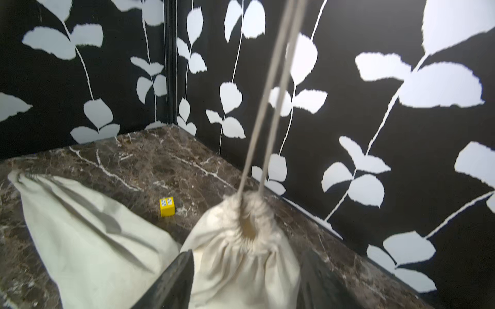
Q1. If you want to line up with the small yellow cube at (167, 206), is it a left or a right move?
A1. Left.

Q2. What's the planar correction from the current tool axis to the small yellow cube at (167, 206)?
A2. Left by 180 mm, down by 180 mm.

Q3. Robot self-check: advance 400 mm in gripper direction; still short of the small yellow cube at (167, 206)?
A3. No.

